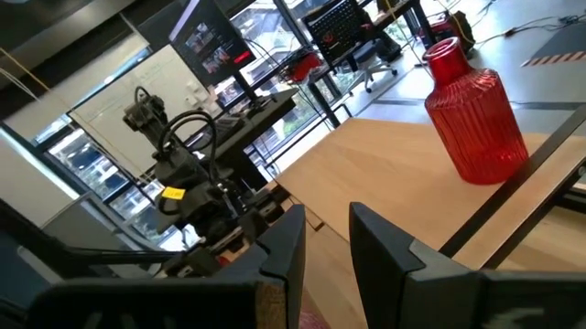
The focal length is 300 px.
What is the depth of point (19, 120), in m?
2.741
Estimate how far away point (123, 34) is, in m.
2.907
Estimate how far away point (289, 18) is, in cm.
331.6
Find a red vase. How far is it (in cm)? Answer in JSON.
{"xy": [467, 101], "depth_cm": 23.0}
